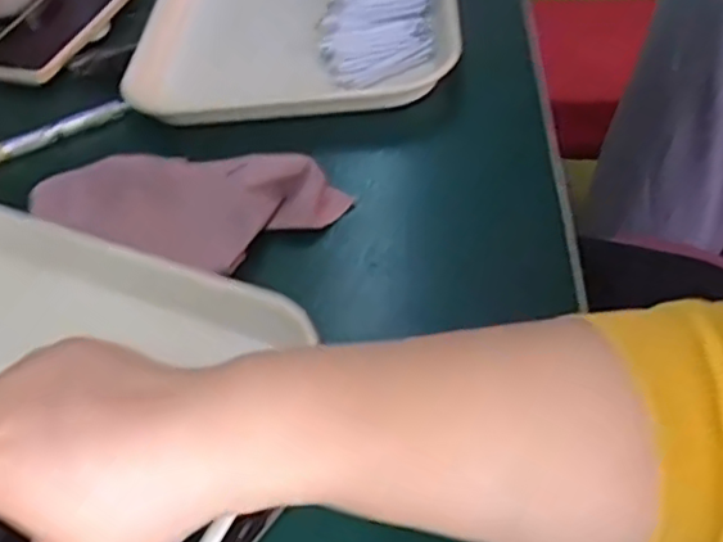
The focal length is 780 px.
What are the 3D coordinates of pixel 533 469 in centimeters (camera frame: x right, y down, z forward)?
(5.9, 6.9, 27.3)

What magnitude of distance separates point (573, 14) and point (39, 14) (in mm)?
815

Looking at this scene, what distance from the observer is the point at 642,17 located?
122.1 centimetres

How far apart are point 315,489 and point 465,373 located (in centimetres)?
6.9

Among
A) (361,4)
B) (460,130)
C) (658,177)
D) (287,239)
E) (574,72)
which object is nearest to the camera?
(287,239)

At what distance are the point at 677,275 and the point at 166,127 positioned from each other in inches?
16.99

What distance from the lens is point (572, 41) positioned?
1.252m

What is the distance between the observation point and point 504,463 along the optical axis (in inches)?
10.72

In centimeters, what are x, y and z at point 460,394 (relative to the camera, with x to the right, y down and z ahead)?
(3.4, 4.3, 27.3)

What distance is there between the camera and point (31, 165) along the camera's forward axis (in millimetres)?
521

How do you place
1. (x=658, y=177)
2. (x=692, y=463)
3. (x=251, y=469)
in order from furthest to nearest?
(x=658, y=177) → (x=692, y=463) → (x=251, y=469)

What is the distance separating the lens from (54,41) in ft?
2.240

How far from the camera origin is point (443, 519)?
26.8 centimetres

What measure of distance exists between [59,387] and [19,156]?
13.53 inches

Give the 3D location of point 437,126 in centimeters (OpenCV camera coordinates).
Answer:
(4.7, -9.2, 50.9)

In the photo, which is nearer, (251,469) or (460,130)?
(251,469)

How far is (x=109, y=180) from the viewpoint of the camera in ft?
1.487

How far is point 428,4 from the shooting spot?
0.568 meters

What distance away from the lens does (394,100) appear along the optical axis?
1.668 feet

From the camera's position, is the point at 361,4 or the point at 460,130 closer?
the point at 460,130

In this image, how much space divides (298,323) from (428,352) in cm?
9.9

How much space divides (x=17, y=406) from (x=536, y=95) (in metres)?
0.381
